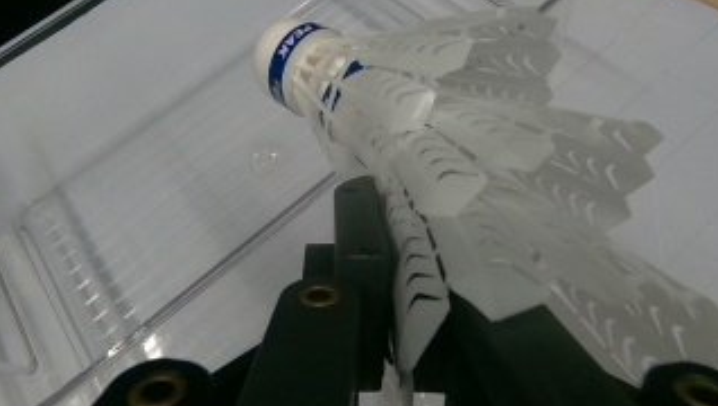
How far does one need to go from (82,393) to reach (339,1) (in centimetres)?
25.4

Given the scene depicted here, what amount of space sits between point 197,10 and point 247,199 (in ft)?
0.504

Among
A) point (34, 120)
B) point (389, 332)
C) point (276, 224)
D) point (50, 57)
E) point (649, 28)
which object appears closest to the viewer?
point (389, 332)

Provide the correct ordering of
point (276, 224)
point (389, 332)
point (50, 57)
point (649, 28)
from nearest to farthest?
point (389, 332) < point (276, 224) < point (649, 28) < point (50, 57)

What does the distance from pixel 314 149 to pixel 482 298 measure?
189mm

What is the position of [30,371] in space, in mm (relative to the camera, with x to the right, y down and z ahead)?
(-154, 79, 222)

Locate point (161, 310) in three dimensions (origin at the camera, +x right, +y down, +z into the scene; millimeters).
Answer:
(-92, 50, 223)

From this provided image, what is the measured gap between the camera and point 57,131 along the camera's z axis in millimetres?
289

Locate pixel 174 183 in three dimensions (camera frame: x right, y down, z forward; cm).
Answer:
(-9.8, -1.0, 25.7)

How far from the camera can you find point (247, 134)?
10.43 inches

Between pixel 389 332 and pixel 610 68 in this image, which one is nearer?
pixel 389 332

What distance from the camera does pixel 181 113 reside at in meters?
0.279

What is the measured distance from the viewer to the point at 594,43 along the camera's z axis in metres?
0.262

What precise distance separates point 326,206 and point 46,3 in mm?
283

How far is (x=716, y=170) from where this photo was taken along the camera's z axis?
22.0cm

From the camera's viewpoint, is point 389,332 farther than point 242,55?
No

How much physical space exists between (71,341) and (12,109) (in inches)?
6.75

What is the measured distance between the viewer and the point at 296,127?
0.859ft

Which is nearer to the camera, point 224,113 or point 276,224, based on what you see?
point 276,224

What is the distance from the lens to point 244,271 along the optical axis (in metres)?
0.228

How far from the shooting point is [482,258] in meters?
0.081

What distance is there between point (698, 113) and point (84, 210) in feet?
1.020

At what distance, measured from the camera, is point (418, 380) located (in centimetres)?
7.7
